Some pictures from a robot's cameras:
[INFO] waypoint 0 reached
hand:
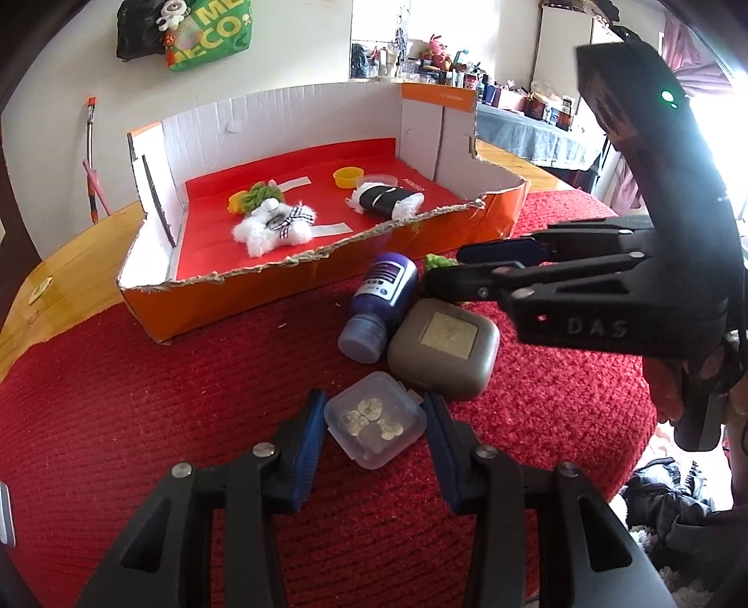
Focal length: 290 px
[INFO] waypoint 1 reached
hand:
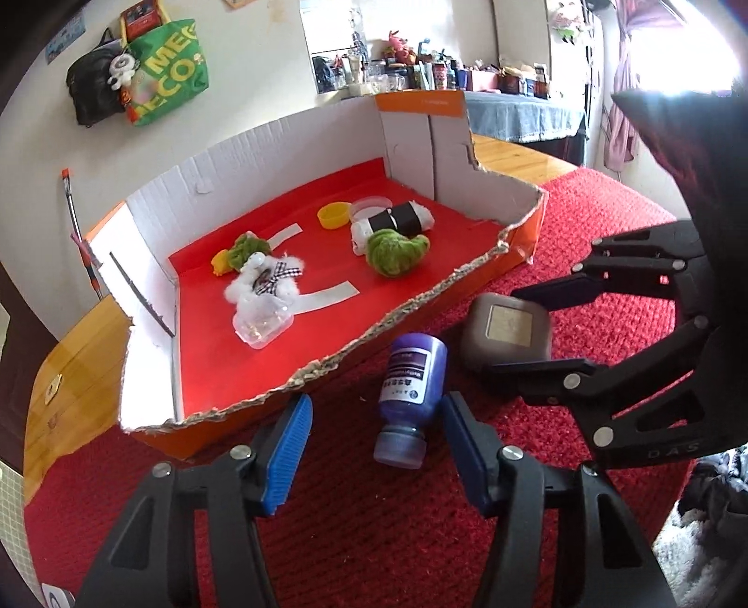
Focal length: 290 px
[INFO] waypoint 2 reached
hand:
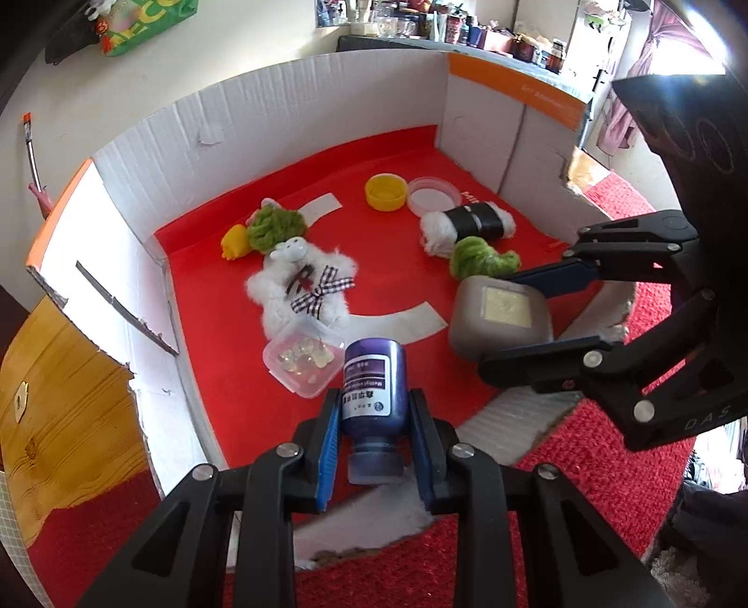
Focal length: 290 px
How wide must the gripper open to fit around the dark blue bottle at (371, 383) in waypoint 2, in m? 0.026
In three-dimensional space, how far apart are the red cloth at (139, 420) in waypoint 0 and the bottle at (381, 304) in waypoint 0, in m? 0.141
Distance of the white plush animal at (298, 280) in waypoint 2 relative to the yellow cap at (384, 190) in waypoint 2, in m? 0.099
